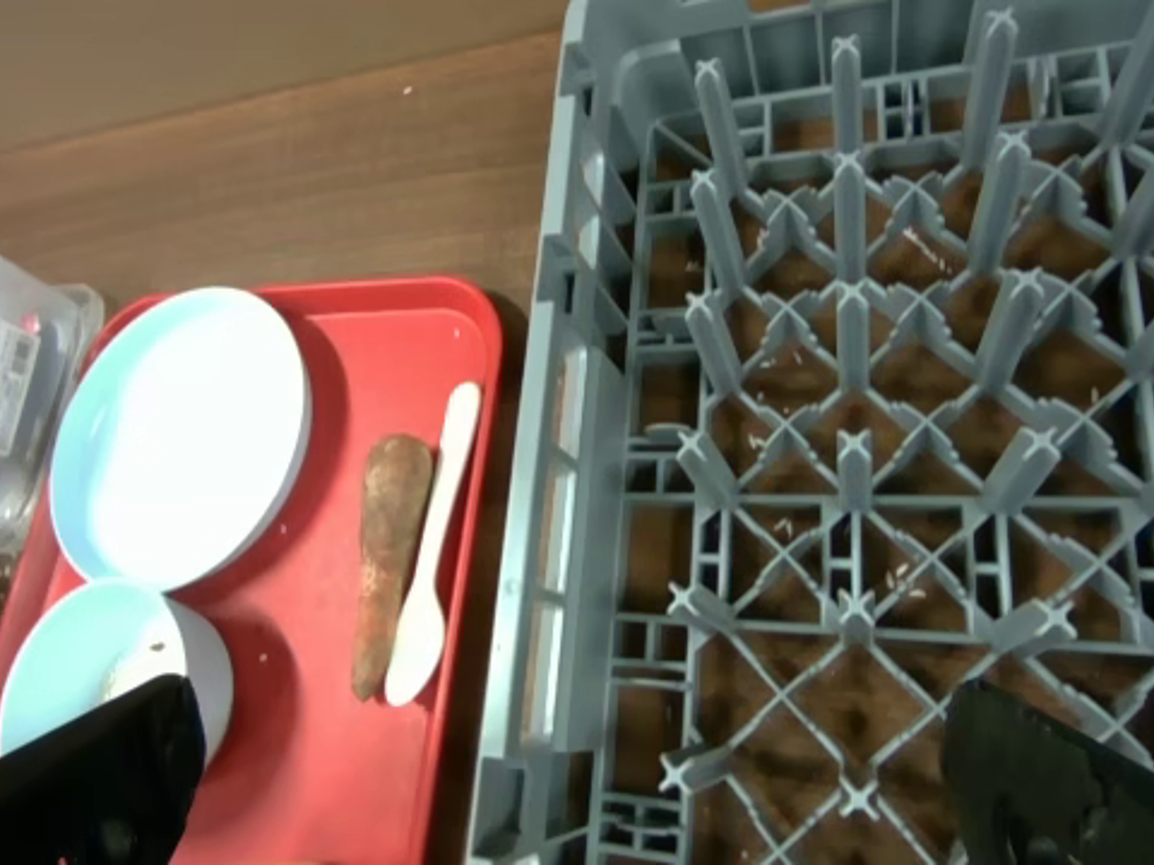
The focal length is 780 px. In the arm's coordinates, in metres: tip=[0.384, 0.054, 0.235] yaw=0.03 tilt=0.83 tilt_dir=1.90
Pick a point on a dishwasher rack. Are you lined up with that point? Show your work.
Dishwasher rack: at (893, 361)
Spot straight below the gripper: (757, 718)
Gap right in the picture: about 0.067 m
Gap up in the picture: about 0.146 m
Picture right, in the arm's axes = (cos(yaw), sin(yaw)) = (cos(0.03), sin(0.03)) = (1.000, 0.030)
Picture up, in the arm's axes = (-sin(yaw), cos(yaw)) = (-0.030, 1.000)
Move = gap right * picture right + gap up * picture up = 0.067 * (1.000, 0.030) + 0.146 * (-0.030, 1.000) = (0.063, 0.148) m
New position = tip + move = (0.384, 0.054) + (0.063, 0.148) = (0.447, 0.202) m
Length of the move = sqrt(0.063^2 + 0.148^2) = 0.161 m
Lined up (within 0.02 m)? 0.161 >= 0.02, so no
